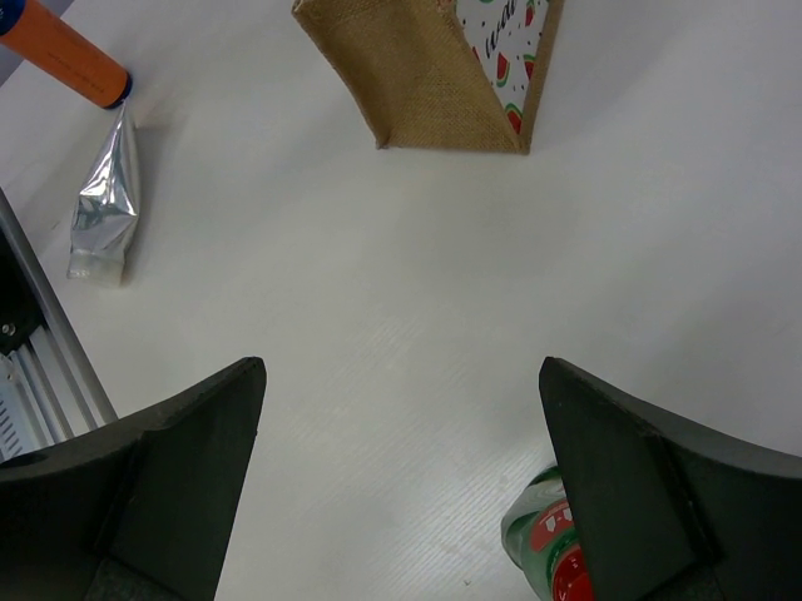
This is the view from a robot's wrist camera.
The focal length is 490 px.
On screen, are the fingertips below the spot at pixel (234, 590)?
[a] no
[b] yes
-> a
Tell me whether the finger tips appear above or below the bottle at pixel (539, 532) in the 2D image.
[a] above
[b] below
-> a
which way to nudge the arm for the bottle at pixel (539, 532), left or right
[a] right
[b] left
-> a
